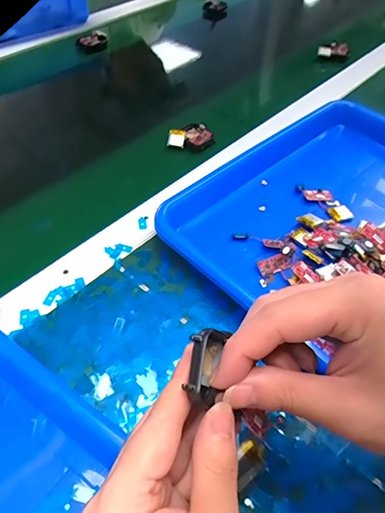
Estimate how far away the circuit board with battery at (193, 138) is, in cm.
50.3
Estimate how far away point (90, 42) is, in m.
0.664
